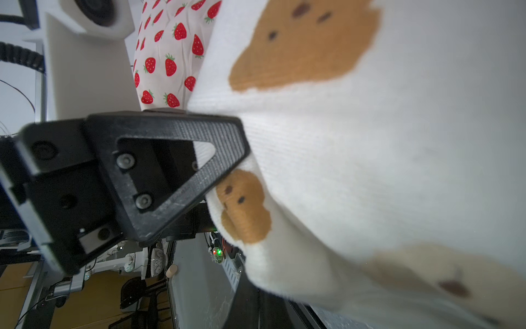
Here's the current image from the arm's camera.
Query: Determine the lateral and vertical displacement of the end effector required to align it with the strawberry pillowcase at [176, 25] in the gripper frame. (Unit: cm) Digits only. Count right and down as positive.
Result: [-9.2, -12.4]
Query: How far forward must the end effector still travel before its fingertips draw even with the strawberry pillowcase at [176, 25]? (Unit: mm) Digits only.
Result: 181
